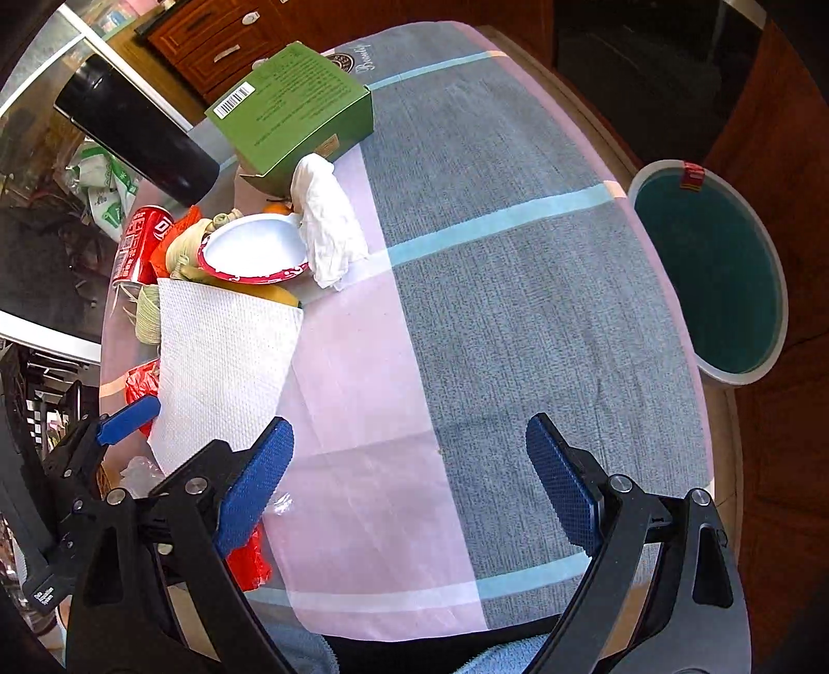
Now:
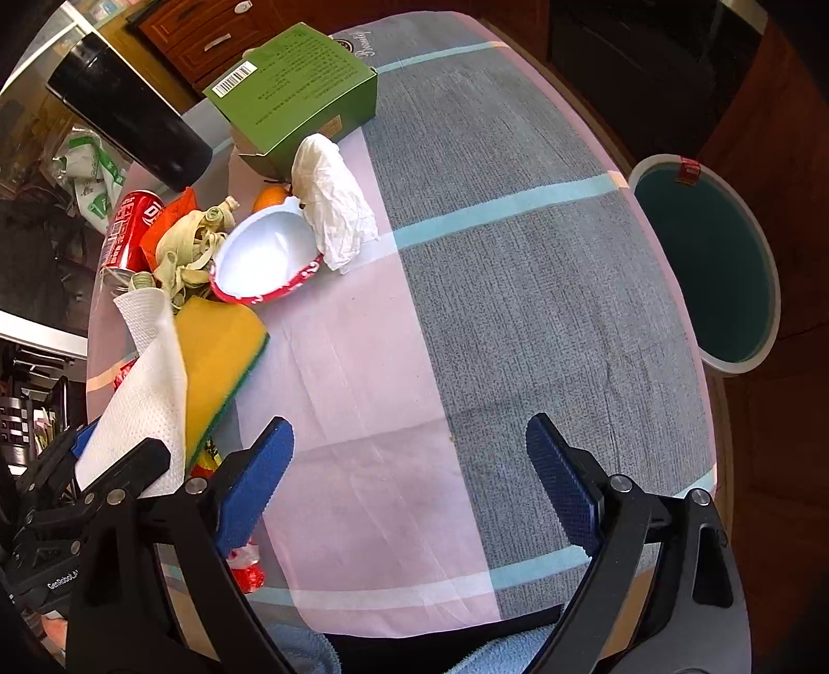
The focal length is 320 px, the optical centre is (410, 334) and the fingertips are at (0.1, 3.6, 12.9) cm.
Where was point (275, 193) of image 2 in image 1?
[277, 209]
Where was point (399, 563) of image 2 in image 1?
[389, 570]
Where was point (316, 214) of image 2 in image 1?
[308, 233]
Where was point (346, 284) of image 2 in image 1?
[342, 301]
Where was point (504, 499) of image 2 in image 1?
[490, 512]
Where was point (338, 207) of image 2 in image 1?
[327, 227]
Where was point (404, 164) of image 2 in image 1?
[400, 180]
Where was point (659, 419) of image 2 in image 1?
[652, 435]
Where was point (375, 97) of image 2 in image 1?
[371, 113]
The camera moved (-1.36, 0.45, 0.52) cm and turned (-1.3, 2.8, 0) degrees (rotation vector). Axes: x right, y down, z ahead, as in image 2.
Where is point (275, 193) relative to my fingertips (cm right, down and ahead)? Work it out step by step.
Match in image 1: (277, 209)
Lens distortion: too large to triangulate
Estimated depth ≈ 19.5 cm
Right of the camera ≈ -9.5 cm
Down from the camera ≈ -10.0 cm
Offset = (right, down, depth) - fingertips = (-9.5, -10.0, 19.5) - (0.1, 3.6, 12.9) = (-9.6, -13.6, 6.6) cm
Would the fingertips close on that exact spot? no
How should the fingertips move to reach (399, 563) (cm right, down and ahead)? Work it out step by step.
Match in image 1: (389, 570)
Lens distortion: too large to triangulate
Estimated depth ≈ 14.8 cm
Right of the camera ≈ -0.6 cm
Down from the camera ≈ 13.0 cm
Offset = (right, down, depth) - fingertips = (-0.6, 13.0, 14.8) - (0.1, 3.6, 12.9) = (-0.7, 9.4, 1.9) cm
Would the fingertips close on that exact spot? no
